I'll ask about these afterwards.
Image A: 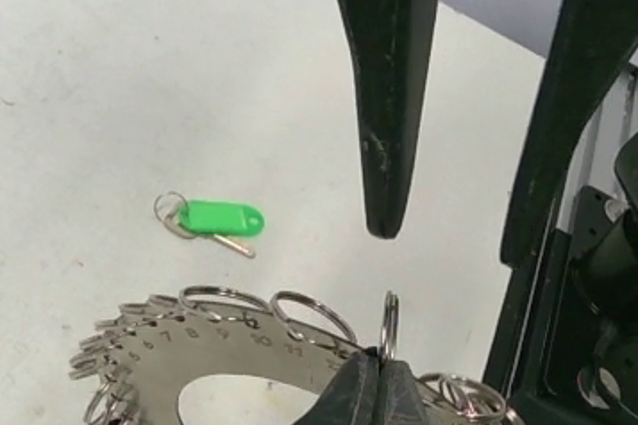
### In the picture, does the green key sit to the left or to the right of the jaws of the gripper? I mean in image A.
Left

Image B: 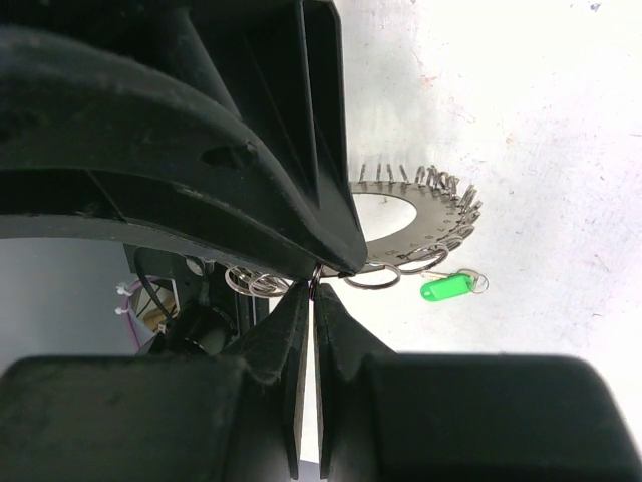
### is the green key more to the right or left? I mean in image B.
Right

